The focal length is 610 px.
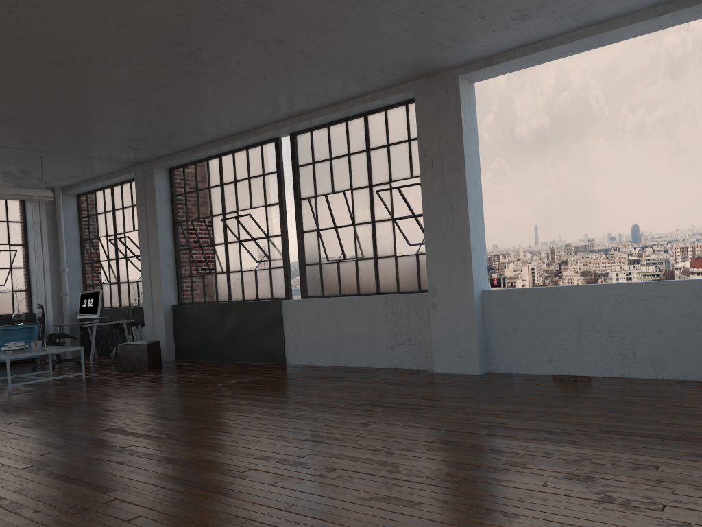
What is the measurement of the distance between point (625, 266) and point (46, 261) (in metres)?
25.8

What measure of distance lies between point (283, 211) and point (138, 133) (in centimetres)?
219

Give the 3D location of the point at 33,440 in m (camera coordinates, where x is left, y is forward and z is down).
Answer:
(2.51, 4.80, 1.27)

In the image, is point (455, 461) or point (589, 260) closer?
point (455, 461)

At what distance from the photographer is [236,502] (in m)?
3.09

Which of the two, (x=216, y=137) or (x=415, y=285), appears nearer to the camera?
(x=415, y=285)

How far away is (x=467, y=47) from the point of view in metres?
5.90

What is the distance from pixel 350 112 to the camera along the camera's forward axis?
752 centimetres

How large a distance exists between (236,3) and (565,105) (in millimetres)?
30223

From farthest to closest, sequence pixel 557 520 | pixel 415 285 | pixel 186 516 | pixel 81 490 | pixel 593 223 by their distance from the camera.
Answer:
pixel 593 223
pixel 415 285
pixel 81 490
pixel 186 516
pixel 557 520

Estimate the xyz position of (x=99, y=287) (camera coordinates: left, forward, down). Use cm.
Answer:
(483, 1167, 14)

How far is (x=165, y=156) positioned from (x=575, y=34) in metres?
6.43

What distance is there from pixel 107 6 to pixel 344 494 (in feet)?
12.8

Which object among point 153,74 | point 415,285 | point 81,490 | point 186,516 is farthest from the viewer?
point 415,285

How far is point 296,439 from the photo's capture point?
4.26m

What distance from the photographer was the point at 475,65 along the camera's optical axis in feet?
20.7

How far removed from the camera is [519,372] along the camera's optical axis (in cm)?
633

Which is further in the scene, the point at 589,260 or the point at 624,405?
the point at 589,260

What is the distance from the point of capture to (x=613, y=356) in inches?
226

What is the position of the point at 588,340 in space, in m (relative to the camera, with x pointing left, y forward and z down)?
(-2.30, 5.89, 0.58)

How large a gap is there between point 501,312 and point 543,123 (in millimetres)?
29100

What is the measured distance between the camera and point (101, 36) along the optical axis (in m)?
5.06

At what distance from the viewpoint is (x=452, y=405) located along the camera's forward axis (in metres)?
5.00
